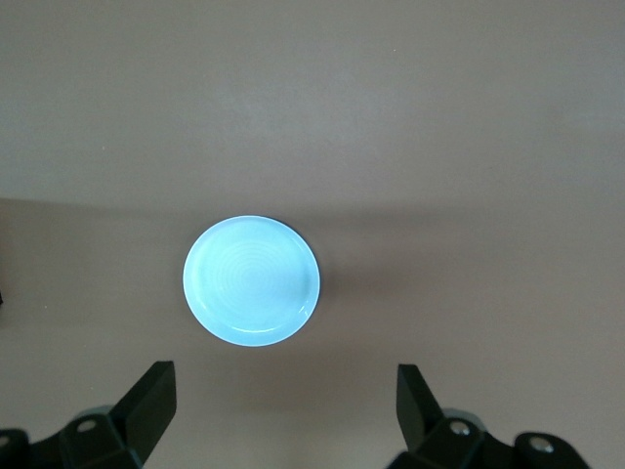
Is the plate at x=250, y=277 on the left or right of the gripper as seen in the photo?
Left.
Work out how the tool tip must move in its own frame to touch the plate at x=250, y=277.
7.5 cm to the left / 4.0 cm down / 36.0 cm forward.
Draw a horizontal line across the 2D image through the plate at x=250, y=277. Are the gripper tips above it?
No.
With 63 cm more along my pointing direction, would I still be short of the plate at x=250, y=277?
No.
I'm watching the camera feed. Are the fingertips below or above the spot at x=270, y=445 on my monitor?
Above.
